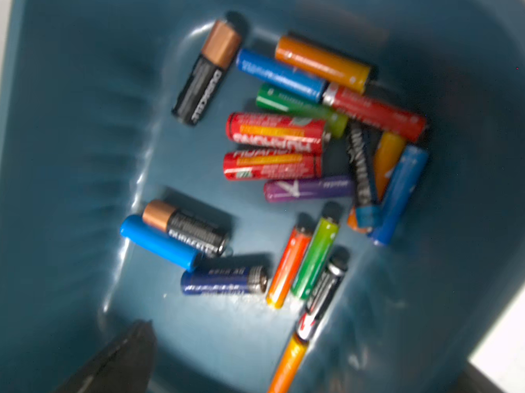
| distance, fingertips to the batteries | 8 cm |
